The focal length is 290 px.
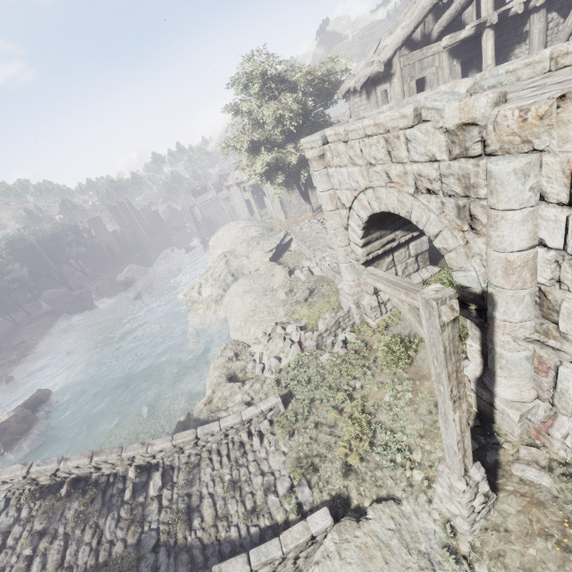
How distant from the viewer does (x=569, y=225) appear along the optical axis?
3.49 meters

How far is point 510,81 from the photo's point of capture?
529 centimetres

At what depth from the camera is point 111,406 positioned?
1686 cm

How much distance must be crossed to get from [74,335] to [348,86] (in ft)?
114

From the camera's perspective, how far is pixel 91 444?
14414mm

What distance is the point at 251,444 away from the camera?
29.8 feet

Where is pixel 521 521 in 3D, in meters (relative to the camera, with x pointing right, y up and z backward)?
(3.92, -3.92, -4.76)

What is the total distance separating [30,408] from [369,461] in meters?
20.3

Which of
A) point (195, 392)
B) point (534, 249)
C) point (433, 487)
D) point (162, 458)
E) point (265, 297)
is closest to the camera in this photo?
point (534, 249)

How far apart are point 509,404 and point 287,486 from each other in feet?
18.8

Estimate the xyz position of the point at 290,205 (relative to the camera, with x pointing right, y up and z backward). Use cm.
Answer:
(46, 931, -3291)

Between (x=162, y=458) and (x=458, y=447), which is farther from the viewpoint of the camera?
(x=162, y=458)

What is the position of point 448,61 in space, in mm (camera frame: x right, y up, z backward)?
(7781, 10782, -13719)

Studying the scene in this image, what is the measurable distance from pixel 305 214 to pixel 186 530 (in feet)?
89.6

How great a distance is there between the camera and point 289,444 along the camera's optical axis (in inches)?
338

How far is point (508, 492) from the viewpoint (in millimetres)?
5078

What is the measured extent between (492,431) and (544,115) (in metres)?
5.71

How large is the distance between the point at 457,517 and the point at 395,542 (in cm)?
134

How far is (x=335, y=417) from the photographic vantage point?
8391mm

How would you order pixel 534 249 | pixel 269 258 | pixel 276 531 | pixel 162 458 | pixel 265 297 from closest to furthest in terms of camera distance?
pixel 534 249 → pixel 276 531 → pixel 162 458 → pixel 265 297 → pixel 269 258

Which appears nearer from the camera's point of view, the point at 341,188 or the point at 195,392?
the point at 341,188

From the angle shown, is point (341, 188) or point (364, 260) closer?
point (341, 188)

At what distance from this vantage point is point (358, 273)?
990cm
